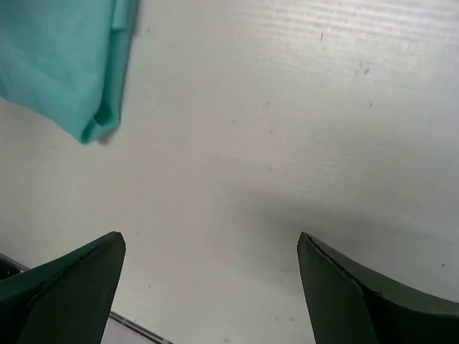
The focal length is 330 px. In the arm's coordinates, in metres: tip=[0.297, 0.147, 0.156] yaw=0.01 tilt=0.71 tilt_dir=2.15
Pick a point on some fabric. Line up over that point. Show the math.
Fabric: pixel (52, 56)
Spot straight below the gripper: (289, 178)
Error right in the image: about -0.227 m
Error up in the image: about 0.102 m
Image right, in the arm's axes = (cos(yaw), sin(yaw)) = (cos(0.01), sin(0.01)) = (1.000, 0.010)
Image up, in the arm's axes = (-sin(yaw), cos(yaw)) = (-0.010, 1.000)
Move = error right * image right + error up * image up = -0.227 * (1.000, 0.010) + 0.102 * (-0.010, 1.000) = (-0.228, 0.100) m
New position = tip + move = (0.297, 0.147) + (-0.228, 0.100) = (0.069, 0.247) m
Distance to move = sqrt((-0.228)^2 + 0.100^2) = 0.249 m
Lined up already (within 0.02 m)? 0.249 >= 0.02, so no
